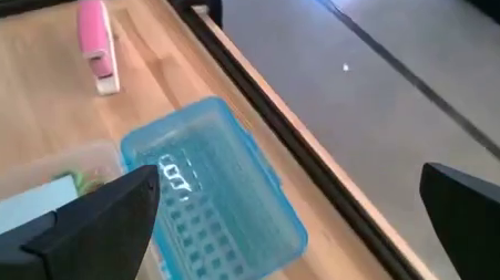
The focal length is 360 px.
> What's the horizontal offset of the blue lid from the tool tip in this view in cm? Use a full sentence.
The side-to-side move that centers the gripper on the blue lid is 4.6 cm left.
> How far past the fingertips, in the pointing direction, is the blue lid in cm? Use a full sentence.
Moving straight along its axis, the tool tip reaches the level of the blue lid after 23.0 cm.
